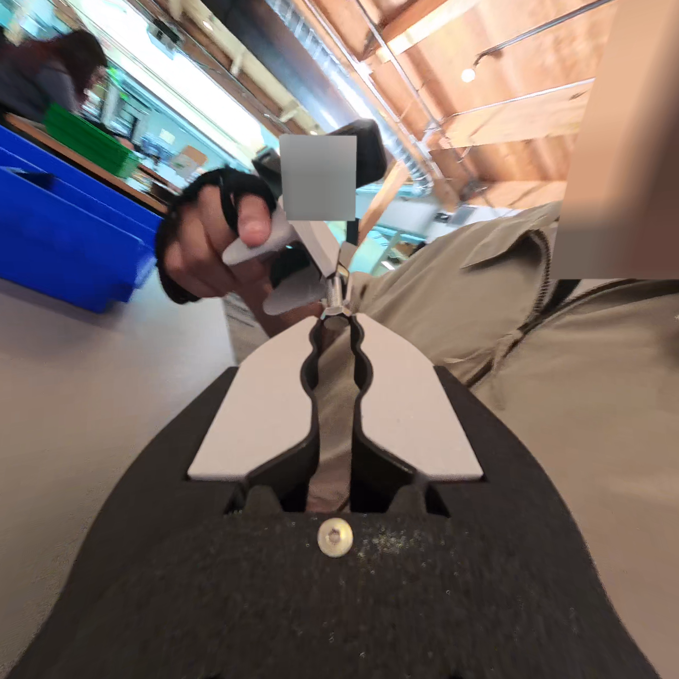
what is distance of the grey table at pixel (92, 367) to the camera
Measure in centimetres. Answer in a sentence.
The grey table at pixel (92, 367) sits 25.1 cm from the camera.
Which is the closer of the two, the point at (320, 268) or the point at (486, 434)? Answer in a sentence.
Of the point at (320, 268) and the point at (486, 434), the shallower in depth is the point at (486, 434).
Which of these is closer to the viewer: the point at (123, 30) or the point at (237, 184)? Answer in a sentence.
The nearer to the camera, of the point at (123, 30) and the point at (237, 184), is the point at (237, 184).
